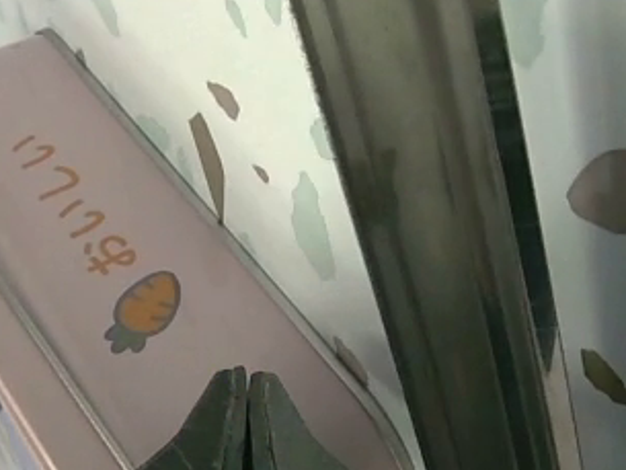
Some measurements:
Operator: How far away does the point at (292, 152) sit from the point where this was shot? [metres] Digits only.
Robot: 0.141
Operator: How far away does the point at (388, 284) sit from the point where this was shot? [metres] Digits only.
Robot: 0.078
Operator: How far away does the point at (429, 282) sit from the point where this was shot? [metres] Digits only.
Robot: 0.079
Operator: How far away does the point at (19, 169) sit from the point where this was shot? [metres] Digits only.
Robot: 0.193
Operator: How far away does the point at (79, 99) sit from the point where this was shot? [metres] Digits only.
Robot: 0.211
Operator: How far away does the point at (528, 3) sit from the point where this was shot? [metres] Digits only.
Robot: 0.085
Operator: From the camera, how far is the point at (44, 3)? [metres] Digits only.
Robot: 0.227
